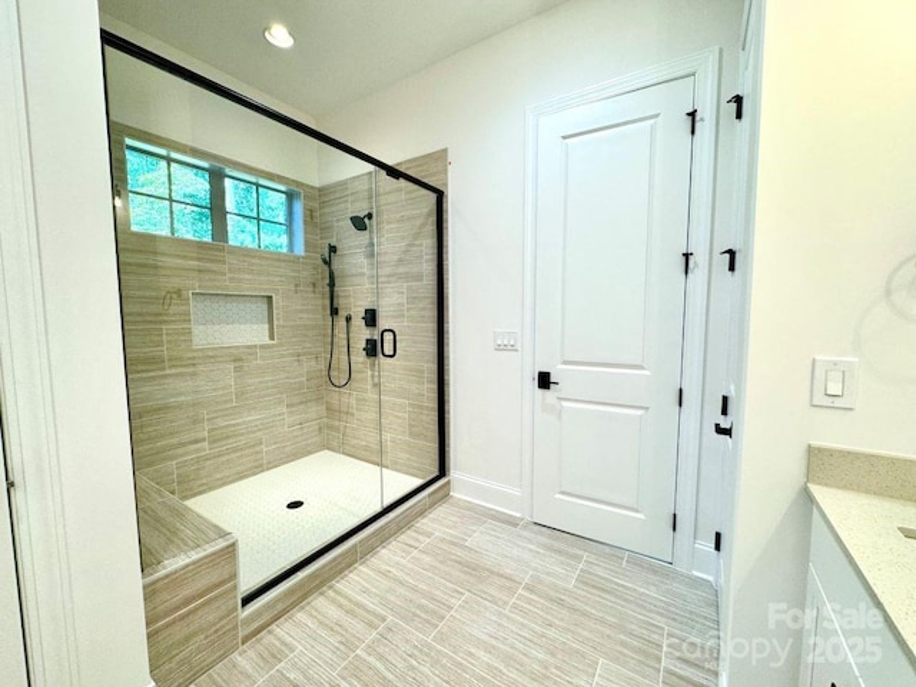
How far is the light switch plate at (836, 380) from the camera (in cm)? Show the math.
Edge pixels: (834, 357), (834, 408)
Actual size ≈ 12.9 cm
Size in pixels = 408 - 357 = 51 px
Focal length ≈ 350 px
Depth = focal length × actual size / size in pixels = 350 × 12.9 / 51 = 88.5 cm
